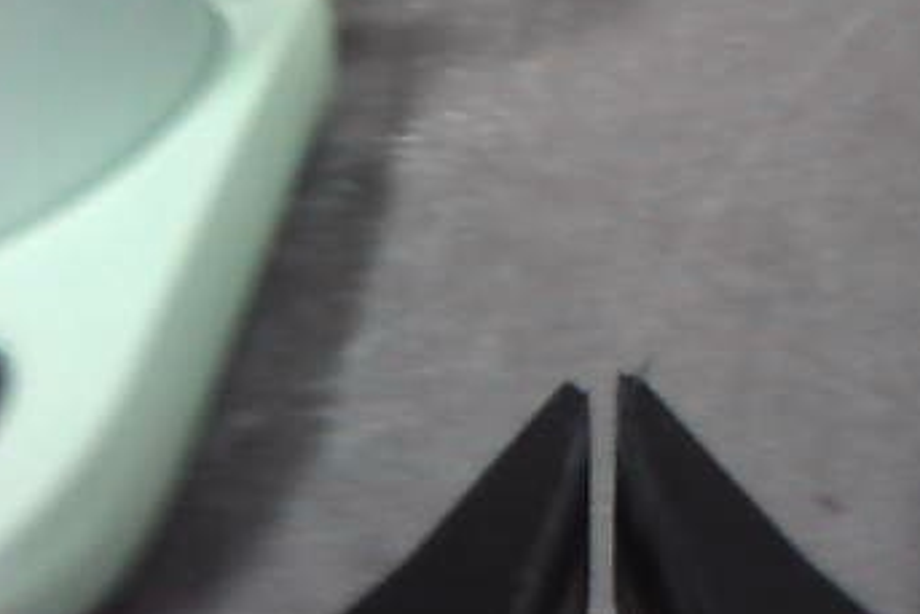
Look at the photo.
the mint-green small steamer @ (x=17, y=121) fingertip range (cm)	22
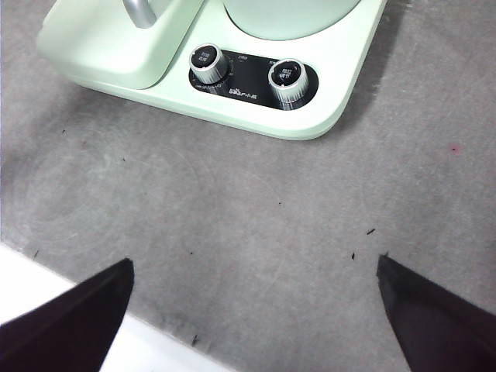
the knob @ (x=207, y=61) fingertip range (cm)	26
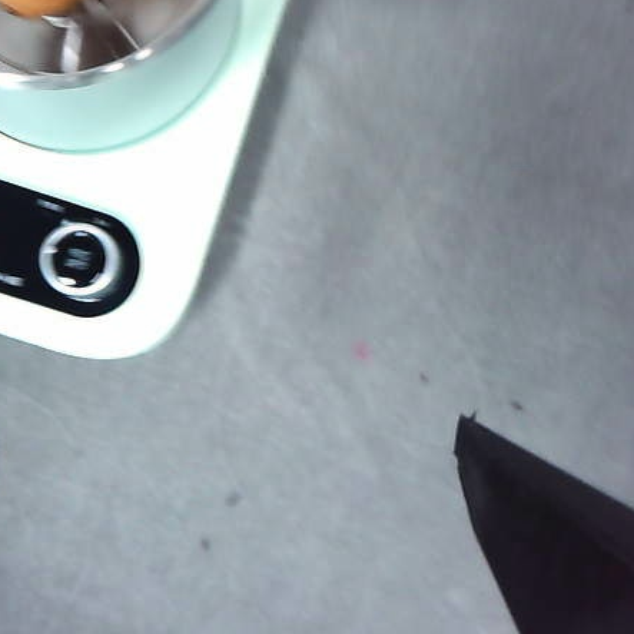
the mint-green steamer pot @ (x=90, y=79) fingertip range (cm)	16
